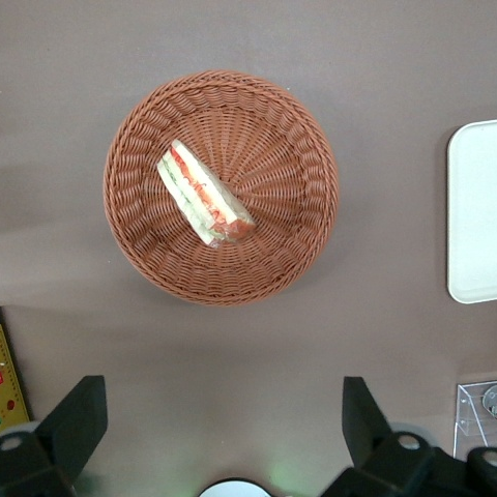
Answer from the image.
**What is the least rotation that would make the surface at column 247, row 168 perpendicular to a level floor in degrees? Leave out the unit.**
85

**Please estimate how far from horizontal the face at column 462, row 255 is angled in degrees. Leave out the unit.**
2

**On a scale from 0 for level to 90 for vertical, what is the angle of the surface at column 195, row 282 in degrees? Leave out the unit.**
55

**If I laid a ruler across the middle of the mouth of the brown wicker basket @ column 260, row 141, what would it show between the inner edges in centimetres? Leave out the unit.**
27.3

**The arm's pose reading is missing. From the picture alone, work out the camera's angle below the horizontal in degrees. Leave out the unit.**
74

